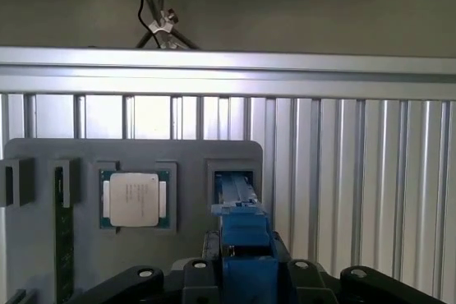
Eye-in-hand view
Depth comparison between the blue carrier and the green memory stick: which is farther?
The green memory stick.
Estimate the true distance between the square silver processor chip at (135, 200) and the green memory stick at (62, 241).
0.064 m.
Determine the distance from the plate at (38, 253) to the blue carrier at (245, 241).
0.212 m.
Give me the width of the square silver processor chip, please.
0.037 m.
